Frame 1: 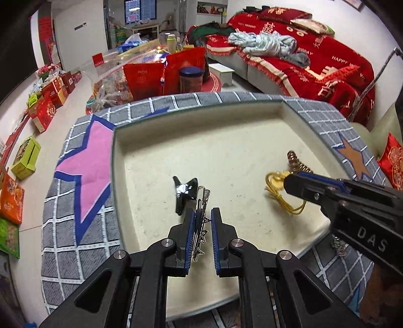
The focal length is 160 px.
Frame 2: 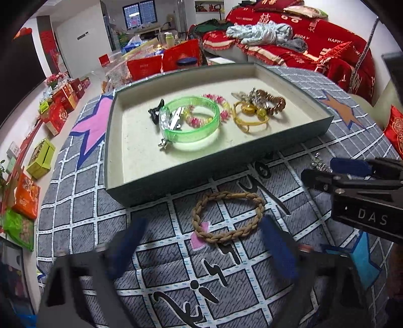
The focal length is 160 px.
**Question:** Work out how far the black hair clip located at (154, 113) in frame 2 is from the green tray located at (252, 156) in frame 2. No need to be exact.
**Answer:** 13 cm

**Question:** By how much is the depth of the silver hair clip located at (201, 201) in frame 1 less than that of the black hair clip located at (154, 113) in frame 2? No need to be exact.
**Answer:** 5 cm

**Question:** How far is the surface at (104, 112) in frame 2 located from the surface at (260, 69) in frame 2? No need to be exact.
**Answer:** 33 cm

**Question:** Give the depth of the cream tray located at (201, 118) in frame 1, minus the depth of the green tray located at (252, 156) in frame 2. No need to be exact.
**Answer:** 6 cm

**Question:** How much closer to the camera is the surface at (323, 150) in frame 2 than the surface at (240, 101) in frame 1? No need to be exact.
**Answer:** 6 cm

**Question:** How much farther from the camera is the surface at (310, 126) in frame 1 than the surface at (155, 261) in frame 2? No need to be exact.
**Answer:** 10 cm

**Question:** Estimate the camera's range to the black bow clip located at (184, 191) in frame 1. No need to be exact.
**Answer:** 14 cm

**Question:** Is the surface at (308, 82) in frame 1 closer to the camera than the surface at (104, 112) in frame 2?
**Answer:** no

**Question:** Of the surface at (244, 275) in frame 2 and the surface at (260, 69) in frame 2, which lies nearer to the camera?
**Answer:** the surface at (244, 275) in frame 2

